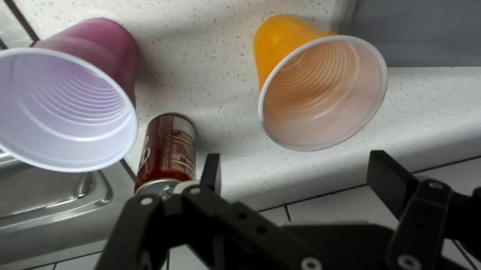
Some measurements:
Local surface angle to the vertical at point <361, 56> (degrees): 17
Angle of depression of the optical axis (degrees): 50
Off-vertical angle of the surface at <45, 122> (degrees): 18
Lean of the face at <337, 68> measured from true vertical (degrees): 14
